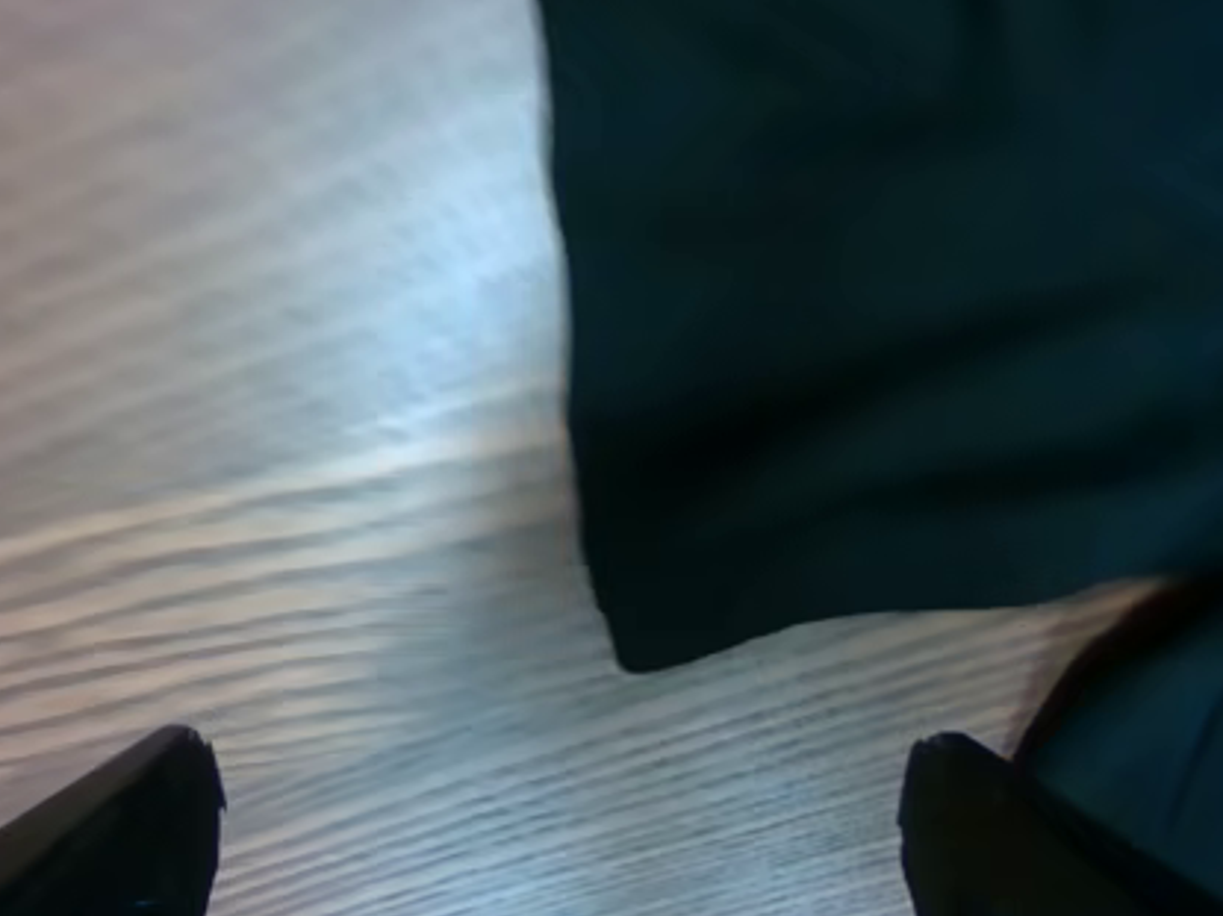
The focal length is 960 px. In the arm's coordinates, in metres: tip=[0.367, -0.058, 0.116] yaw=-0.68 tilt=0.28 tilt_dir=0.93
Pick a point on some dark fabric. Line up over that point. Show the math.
Dark fabric: pixel (1027, 175)
Spot straight below the gripper: (566, 511)
Offset right in the image ≈ 0.094 m
Offset up in the image ≈ 0.072 m
Image right, in the arm's axes = (cos(yaw), sin(yaw)) = (cos(-0.68), sin(-0.68)) = (0.778, -0.629)
Image up, in the arm's axes = (-sin(yaw), cos(yaw)) = (0.629, 0.778)
Move = offset right × image right + offset up × image up = 0.094 × (0.778, -0.629) + 0.072 × (0.629, 0.778) = (0.118, -0.003) m
New position = tip + move = (0.367, -0.058) + (0.118, -0.003) = (0.485, -0.061) m
Distance to move = √(0.118² + (-0.003)²) = 0.118 m
Lined up before moving (within 0.02 m)? 0.118 ≥ 0.02, so no
